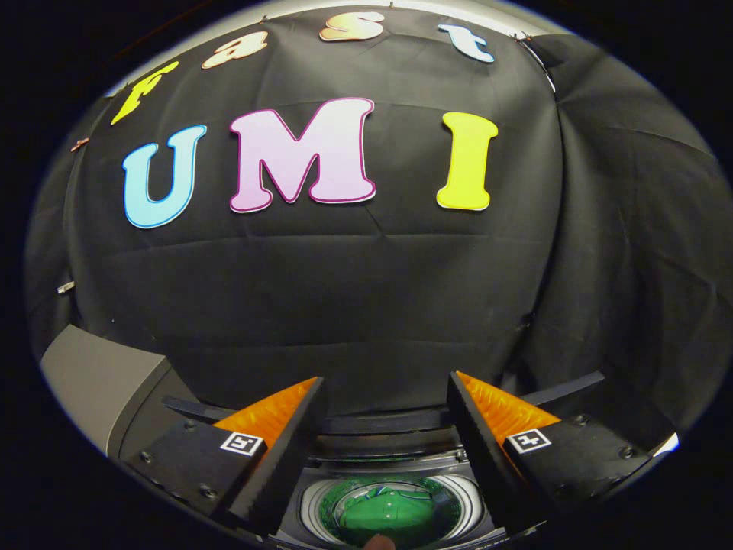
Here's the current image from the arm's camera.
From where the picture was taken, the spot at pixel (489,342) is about 72.6 centimetres away.
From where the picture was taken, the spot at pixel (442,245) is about 61.3 centimetres away.
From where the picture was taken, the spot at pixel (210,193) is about 51.4 centimetres away.
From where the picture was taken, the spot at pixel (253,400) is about 73.7 centimetres away.
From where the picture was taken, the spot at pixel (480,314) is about 68.7 centimetres away.
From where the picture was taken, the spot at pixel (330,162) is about 52.2 centimetres away.
